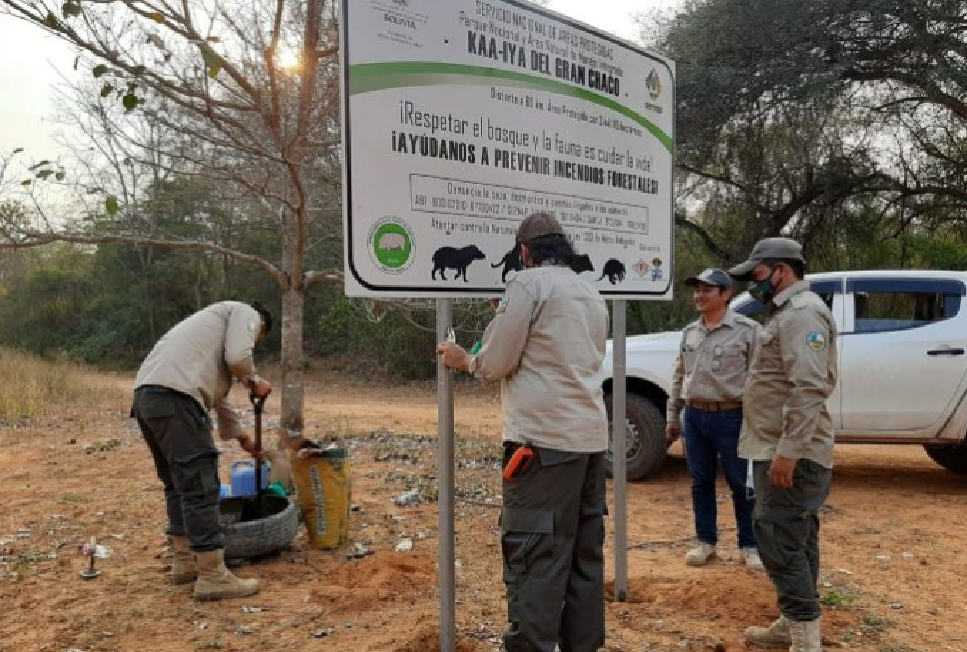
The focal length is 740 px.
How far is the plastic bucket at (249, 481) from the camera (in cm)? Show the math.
Edges: (230, 478), (267, 478)
True span ≈ 25.7 cm
Apparent span = 267 − 230 = 37 px
Distance = focal length × true span ÷ apparent span = 740 × 25.7 ÷ 37 = 514.0 cm
